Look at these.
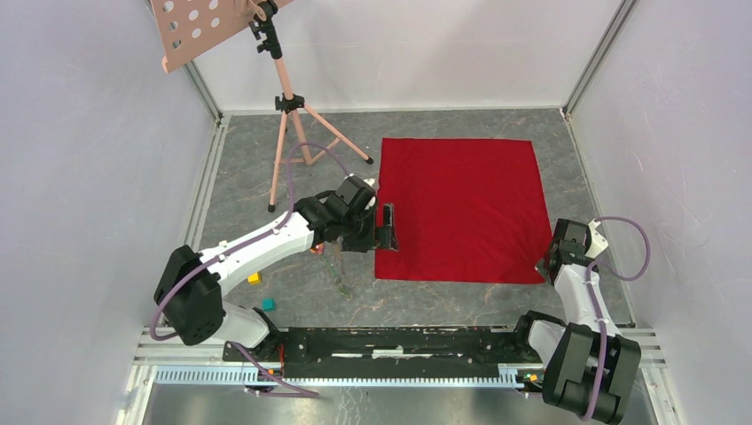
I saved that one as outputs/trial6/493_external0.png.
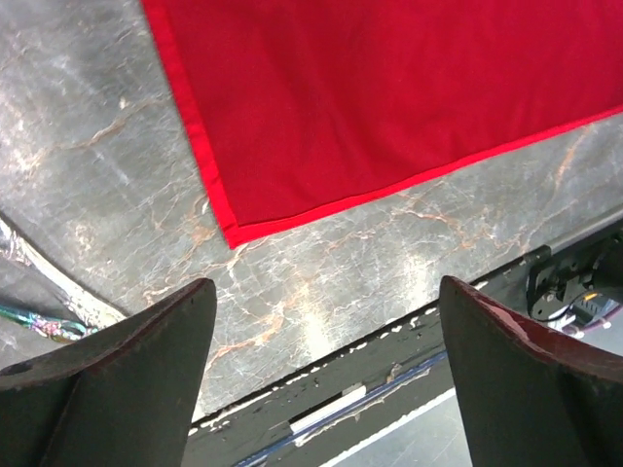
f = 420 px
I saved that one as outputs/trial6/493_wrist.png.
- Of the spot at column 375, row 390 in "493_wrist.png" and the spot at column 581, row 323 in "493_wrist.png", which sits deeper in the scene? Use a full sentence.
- Of the spot at column 375, row 390 in "493_wrist.png" and the spot at column 581, row 323 in "493_wrist.png", the one sitting further away is the spot at column 581, row 323 in "493_wrist.png".
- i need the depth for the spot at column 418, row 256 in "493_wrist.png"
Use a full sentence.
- Looking through the camera, the spot at column 418, row 256 in "493_wrist.png" is about 31.6 centimeters away.
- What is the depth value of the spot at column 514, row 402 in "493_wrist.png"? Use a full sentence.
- The distance from the camera to the spot at column 514, row 402 in "493_wrist.png" is 8.4 centimeters.
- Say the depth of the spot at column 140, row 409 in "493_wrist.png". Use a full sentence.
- The z-distance from the camera to the spot at column 140, row 409 in "493_wrist.png" is 9.0 centimeters.
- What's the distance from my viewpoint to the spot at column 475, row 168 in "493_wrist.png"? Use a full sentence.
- The scene depth at the spot at column 475, row 168 in "493_wrist.png" is 30.1 centimeters.
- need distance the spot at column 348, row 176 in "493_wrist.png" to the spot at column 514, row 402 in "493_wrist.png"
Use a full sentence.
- The direct distance between the spot at column 348, row 176 in "493_wrist.png" and the spot at column 514, row 402 in "493_wrist.png" works out to 19.1 centimeters.
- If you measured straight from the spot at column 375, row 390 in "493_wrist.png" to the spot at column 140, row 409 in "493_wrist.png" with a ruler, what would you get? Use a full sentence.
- The actual distance between the spot at column 375, row 390 in "493_wrist.png" and the spot at column 140, row 409 in "493_wrist.png" is close to 30.4 centimeters.
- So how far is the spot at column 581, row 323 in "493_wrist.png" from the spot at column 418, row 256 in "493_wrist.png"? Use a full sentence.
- Going straight from the spot at column 581, row 323 in "493_wrist.png" to the spot at column 418, row 256 in "493_wrist.png" covers 29.0 centimeters.
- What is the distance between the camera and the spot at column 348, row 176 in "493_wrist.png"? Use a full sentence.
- Along the camera's viewing axis, the spot at column 348, row 176 in "493_wrist.png" is 26.1 centimeters out.
